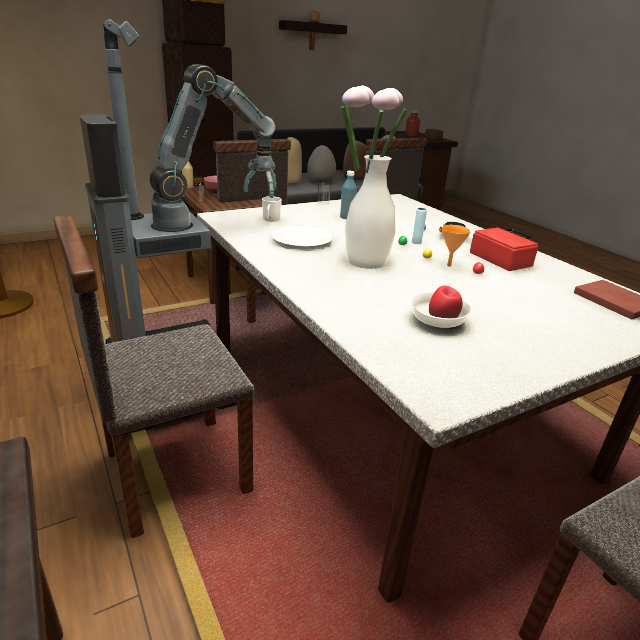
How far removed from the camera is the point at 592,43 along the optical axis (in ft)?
14.342

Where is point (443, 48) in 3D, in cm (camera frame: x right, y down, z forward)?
(127.0, -279.2, 515.9)

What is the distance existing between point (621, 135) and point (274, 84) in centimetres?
304.3

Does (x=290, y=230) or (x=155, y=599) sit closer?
(x=155, y=599)

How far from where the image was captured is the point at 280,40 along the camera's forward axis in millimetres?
4329

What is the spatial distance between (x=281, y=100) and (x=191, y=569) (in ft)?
13.400

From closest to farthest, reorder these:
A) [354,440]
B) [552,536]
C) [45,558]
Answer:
[45,558] < [552,536] < [354,440]

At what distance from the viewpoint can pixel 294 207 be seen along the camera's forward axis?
2537 millimetres

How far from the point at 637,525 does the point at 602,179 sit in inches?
162.66

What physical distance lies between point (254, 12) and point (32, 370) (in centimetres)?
335.0

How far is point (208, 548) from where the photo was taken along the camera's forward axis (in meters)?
1.656

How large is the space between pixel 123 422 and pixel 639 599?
4.461 ft

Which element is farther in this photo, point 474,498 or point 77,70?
point 77,70

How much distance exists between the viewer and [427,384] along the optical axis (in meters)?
1.244

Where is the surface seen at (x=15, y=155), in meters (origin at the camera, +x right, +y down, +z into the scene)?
(-2.280, -1.231, 3.755)

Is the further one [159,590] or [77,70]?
[77,70]

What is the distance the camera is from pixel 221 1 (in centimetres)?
356.3

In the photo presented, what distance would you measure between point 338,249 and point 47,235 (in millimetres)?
3030

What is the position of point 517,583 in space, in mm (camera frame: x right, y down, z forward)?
(633, 845, 1608)

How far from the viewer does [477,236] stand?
2.035m

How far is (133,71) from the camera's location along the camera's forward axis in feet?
12.767

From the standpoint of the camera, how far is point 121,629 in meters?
1.430

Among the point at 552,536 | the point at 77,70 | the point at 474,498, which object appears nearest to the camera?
the point at 552,536
